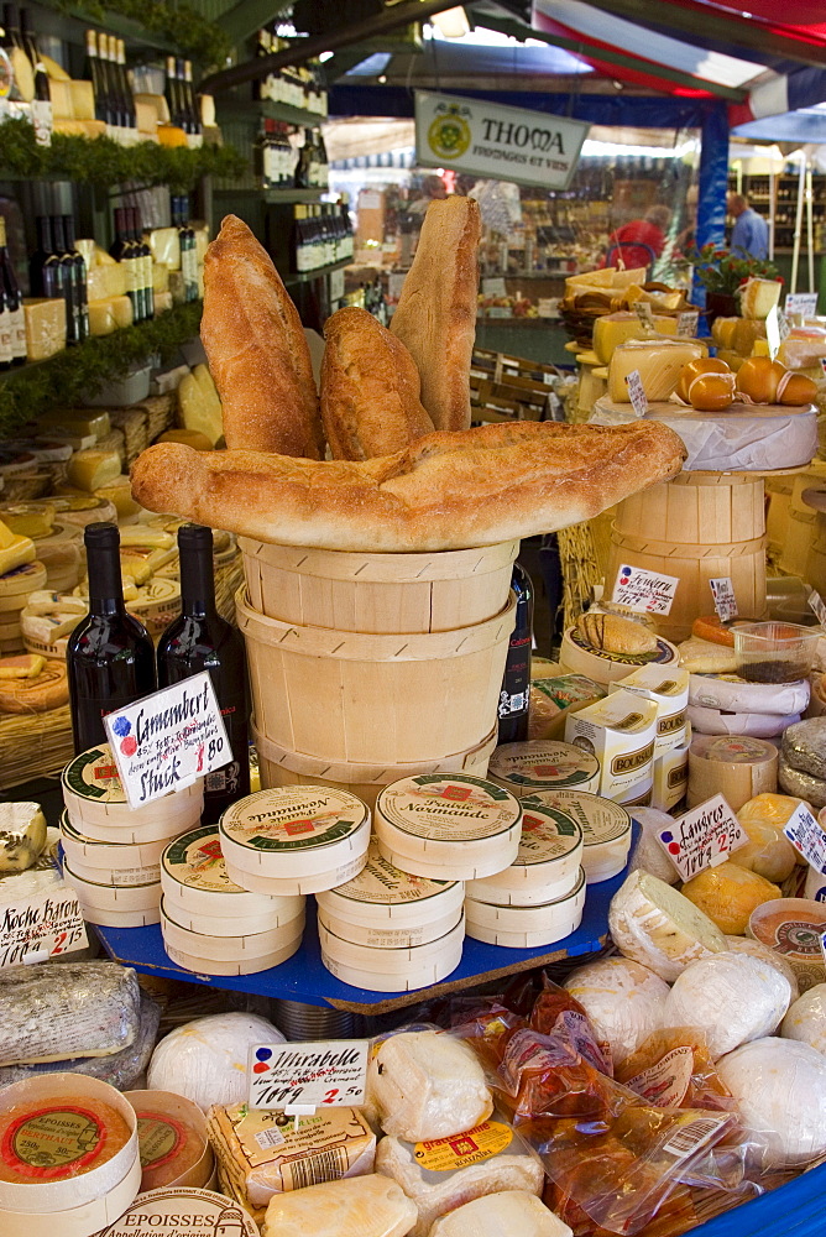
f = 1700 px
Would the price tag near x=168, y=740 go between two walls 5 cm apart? nope
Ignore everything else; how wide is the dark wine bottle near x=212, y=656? around 7 cm
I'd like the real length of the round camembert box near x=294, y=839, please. around 12 cm
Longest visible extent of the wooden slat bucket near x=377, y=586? around 21 cm
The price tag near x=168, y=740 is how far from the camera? around 135 cm
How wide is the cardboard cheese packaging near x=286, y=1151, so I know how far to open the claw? around 12 cm
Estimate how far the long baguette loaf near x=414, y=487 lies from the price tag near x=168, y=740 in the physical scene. around 28 cm
